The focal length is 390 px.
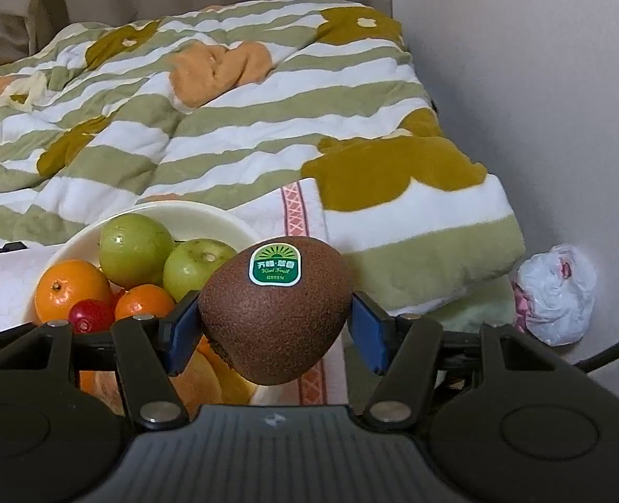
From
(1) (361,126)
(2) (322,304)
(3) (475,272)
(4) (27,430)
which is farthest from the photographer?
(1) (361,126)

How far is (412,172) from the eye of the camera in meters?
0.432

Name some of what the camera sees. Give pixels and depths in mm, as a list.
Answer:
- glossy sticker (275, 267): 129 mm
- kiwi (271, 316): 120 mm
- crinkled plastic bag (555, 295): 530 mm
- quilt (174, 135): 681 mm

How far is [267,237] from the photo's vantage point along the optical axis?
0.309m

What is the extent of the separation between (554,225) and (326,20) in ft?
2.272

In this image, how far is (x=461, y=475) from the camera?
46 mm

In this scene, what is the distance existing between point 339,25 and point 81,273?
0.852 meters

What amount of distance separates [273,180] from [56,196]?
36.1 centimetres

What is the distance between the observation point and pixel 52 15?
949 millimetres

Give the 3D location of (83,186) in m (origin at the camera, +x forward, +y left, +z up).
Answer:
(0.544, 0.357, 0.096)

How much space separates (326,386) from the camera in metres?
0.226

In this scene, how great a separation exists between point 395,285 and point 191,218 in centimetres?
23.9

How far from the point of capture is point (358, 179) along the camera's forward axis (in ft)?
1.486

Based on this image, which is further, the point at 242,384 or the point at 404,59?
the point at 404,59

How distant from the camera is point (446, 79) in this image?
880 mm

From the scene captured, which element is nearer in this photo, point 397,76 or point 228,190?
point 228,190

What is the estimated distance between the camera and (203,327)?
5.03 inches

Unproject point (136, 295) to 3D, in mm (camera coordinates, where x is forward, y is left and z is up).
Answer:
(212, 99, -27)
